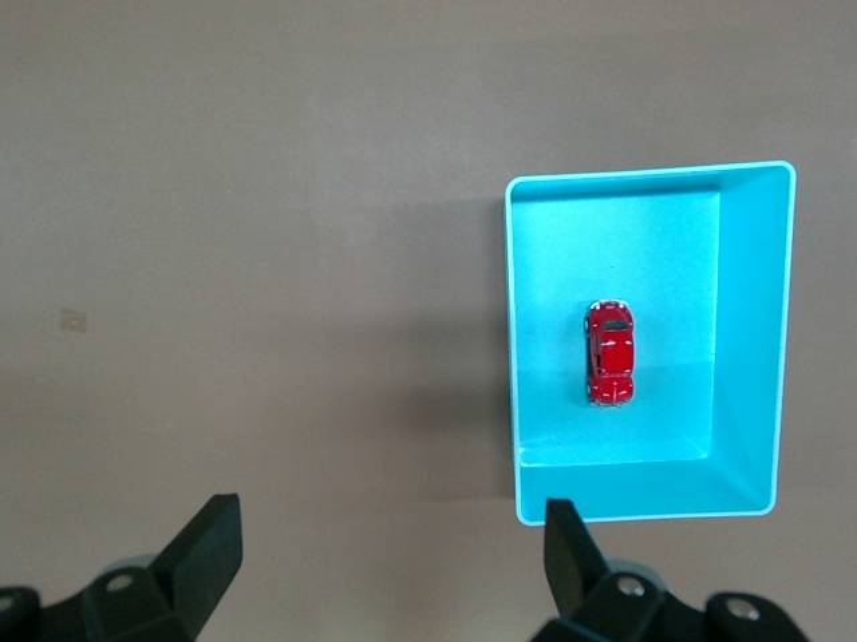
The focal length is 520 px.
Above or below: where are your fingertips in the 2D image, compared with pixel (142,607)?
above
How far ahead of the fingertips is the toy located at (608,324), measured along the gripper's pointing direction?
about 35.4 centimeters
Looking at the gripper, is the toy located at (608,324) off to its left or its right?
right
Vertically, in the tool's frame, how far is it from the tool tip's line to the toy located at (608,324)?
1.7 centimeters up
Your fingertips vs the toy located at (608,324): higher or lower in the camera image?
lower
